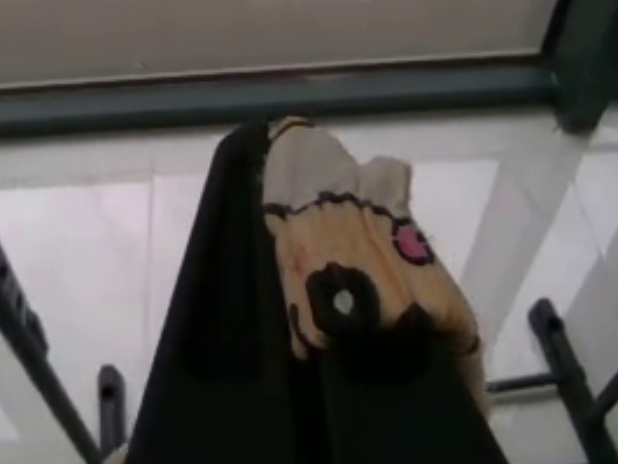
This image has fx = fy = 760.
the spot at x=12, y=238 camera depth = 133.9 centimeters
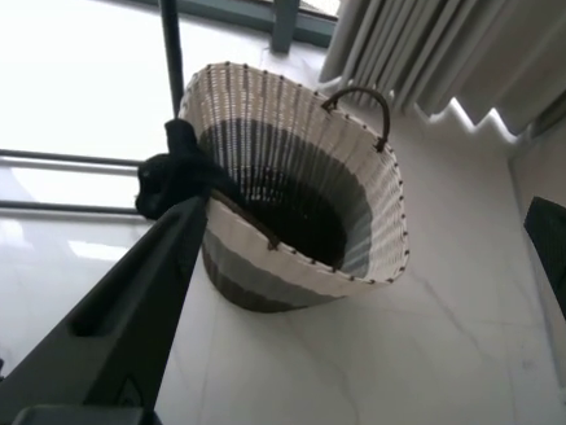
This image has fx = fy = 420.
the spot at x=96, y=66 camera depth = 129.5 centimeters
